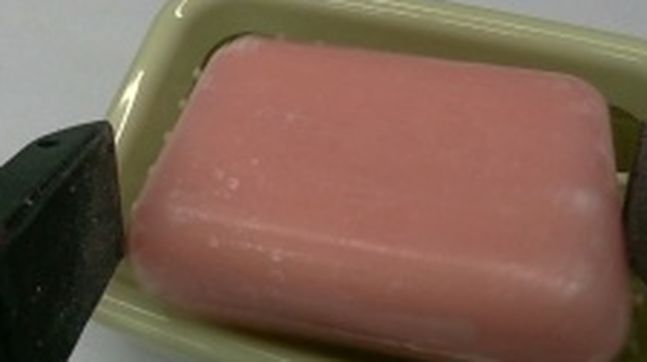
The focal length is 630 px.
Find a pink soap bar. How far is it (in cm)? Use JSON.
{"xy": [375, 211], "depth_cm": 10.4}
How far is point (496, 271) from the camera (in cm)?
9.7
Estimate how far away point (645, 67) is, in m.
0.13
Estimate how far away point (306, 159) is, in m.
0.11
